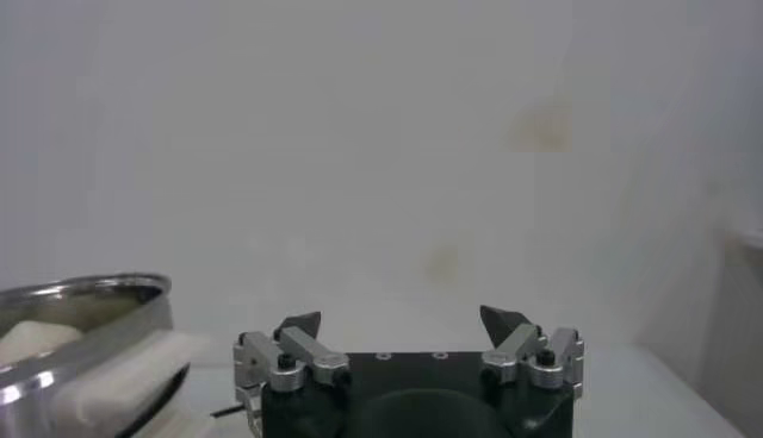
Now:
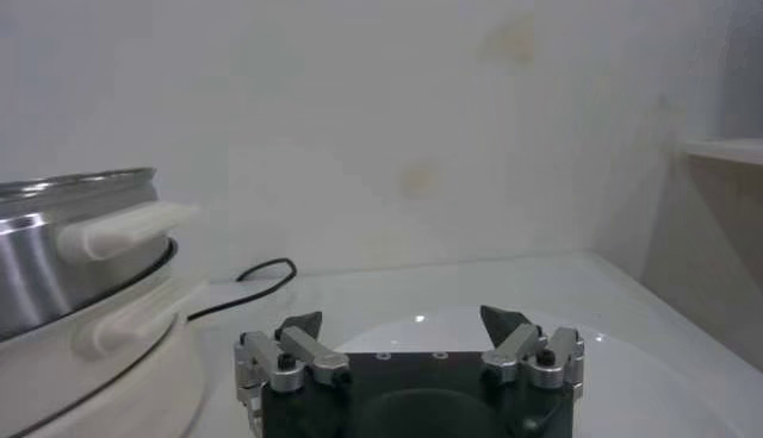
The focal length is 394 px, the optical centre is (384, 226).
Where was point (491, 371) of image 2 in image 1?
on the gripper
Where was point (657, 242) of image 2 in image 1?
[712, 338]
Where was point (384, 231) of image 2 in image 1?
[407, 316]
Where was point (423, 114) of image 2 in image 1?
[450, 198]
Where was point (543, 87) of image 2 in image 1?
[577, 172]
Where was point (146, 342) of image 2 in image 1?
out of view
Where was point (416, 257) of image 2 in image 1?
[441, 345]
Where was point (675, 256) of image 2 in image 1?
[735, 355]
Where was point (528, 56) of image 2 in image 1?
[562, 141]
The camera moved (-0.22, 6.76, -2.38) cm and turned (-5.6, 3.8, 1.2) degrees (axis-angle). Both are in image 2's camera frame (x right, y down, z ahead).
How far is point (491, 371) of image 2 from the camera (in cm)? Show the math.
Same point in image 1: it moves with the camera, so can't triangulate
Estimated depth: about 14.6 cm
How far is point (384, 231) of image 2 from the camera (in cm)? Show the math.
Same point in image 1: (407, 316)
Lens distortion: small
Corrected for the turn = (407, 316) rotated by (5.6, -3.8, -1.2) degrees = (382, 276)
Disparity in y = 276 - 231 = 45 px
Pixels from centre = 276 - 226 = 50 px
Depth = (focal length * move down - pixels from centre * move ahead) / disparity = (394 * 6.76 - 50 * (-2.38)) / 45 = (2663.44 - (-119)) / 45 = 2782.44 / 45 = 61.8 cm
